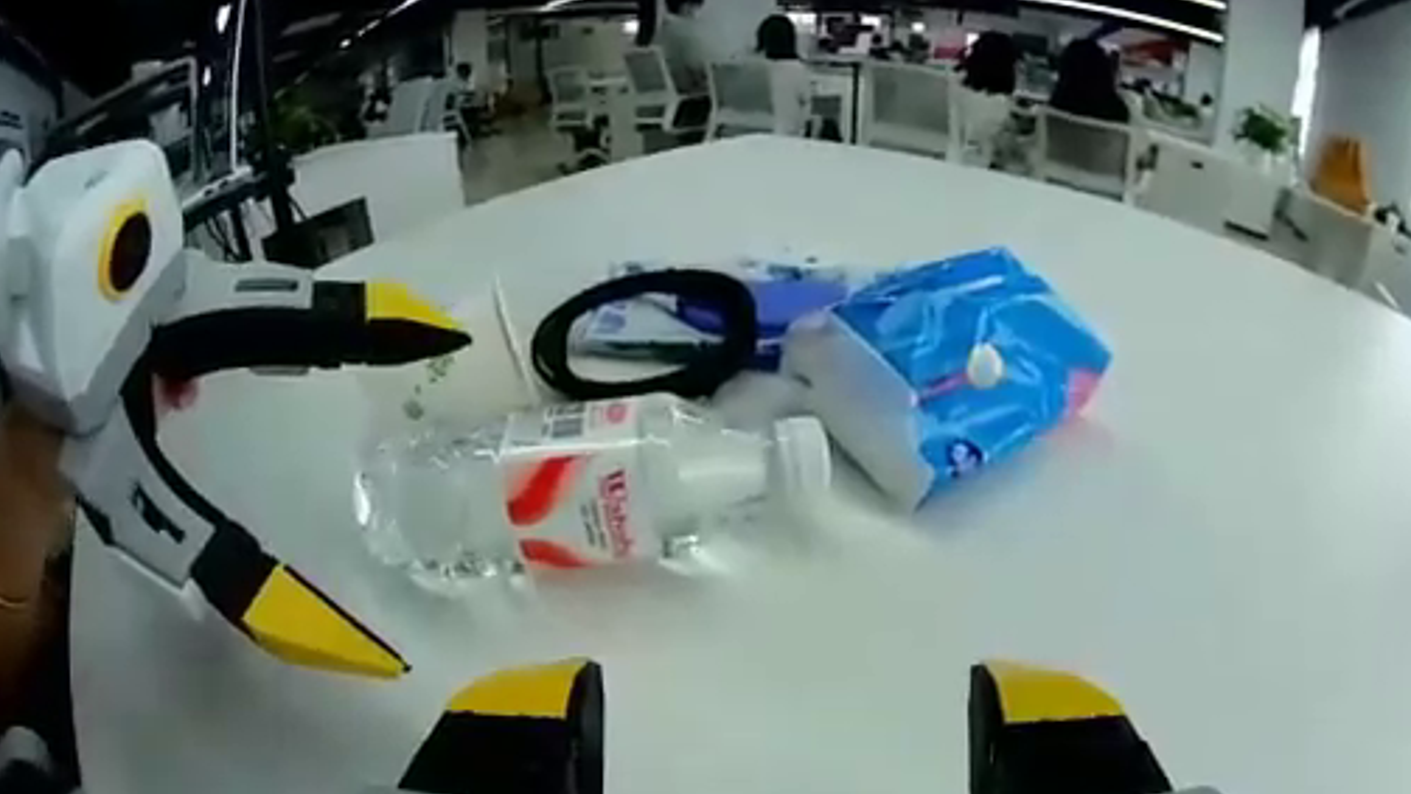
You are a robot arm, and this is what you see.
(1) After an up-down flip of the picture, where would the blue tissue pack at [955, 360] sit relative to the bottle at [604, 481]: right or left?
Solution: right
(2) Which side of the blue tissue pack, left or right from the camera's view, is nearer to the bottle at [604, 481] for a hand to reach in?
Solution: left
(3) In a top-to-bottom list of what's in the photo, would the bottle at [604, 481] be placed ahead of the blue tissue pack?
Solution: no
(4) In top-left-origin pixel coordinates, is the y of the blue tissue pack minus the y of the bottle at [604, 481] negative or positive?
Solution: negative
